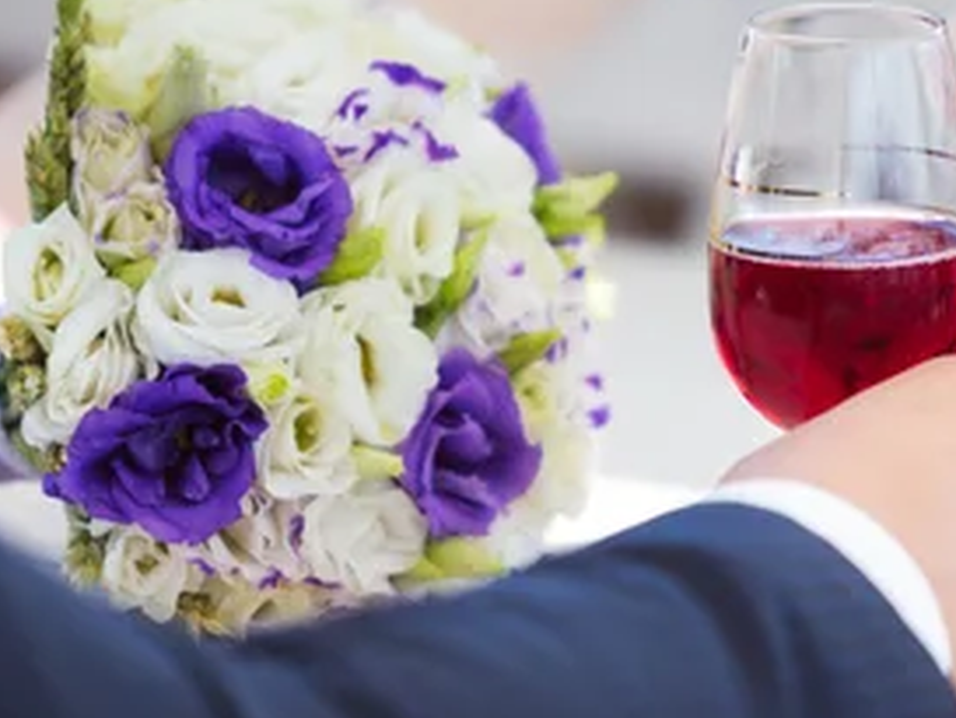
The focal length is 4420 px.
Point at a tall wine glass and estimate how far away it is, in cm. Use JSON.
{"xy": [845, 208], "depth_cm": 108.2}
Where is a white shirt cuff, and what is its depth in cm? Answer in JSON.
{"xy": [859, 551], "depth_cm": 99.1}
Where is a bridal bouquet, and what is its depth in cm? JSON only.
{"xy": [288, 292], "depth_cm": 105.2}
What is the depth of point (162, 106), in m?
1.07
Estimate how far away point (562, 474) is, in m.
1.10
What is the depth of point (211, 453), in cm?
105.0
